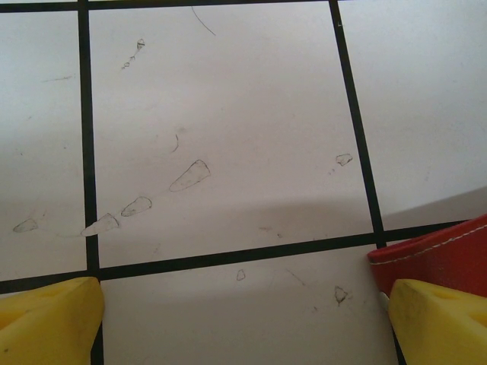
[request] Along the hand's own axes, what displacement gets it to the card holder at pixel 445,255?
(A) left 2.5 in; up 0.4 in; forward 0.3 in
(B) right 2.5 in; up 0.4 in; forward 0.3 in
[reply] B
